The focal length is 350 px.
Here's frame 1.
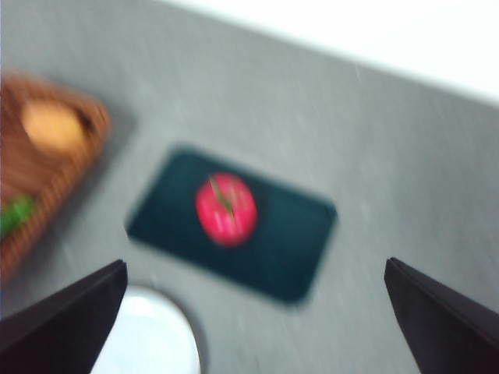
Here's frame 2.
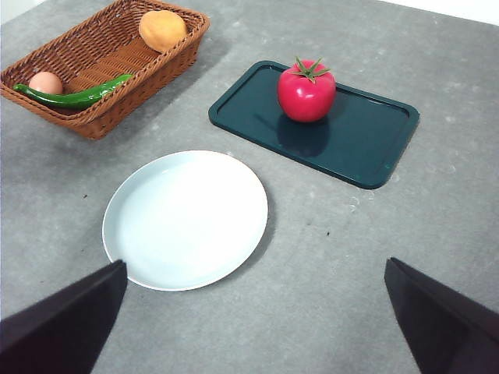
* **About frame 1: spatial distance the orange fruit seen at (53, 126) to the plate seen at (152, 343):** 30.4 cm
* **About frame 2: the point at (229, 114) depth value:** 51.3 cm
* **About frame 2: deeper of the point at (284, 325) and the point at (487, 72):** the point at (487, 72)
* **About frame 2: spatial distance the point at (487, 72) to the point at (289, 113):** 33.2 cm
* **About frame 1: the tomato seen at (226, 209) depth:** 43.2 cm
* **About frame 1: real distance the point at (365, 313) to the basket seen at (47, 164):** 48.7 cm
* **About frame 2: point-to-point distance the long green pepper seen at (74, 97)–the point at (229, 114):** 21.9 cm
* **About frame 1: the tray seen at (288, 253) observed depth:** 48.1 cm
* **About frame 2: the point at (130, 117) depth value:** 52.4 cm
